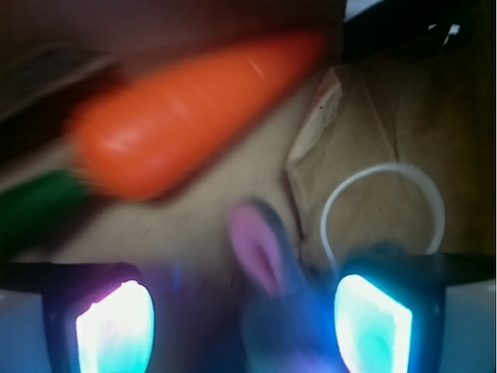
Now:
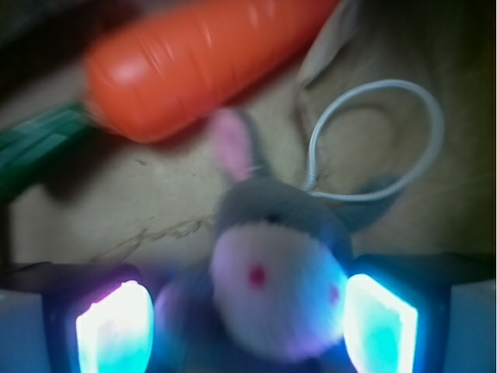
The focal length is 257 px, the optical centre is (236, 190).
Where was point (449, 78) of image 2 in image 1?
[408, 140]
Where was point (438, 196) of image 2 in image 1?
[404, 239]
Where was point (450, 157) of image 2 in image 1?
[412, 206]
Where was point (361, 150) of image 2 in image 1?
[339, 207]
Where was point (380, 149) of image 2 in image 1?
[354, 205]
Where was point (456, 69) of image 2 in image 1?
[414, 133]
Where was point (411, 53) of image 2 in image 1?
[375, 121]
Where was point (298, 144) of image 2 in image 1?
[286, 206]
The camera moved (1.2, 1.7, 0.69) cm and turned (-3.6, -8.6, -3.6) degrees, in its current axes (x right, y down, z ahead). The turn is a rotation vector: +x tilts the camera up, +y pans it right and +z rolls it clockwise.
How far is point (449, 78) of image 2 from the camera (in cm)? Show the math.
Same point in image 1: (408, 140)
Lens distortion: too large to triangulate
Depth ≈ 7.9 cm
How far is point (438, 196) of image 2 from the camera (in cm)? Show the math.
Same point in image 1: (404, 239)
Lens distortion: too large to triangulate
Depth ≈ 8.6 cm
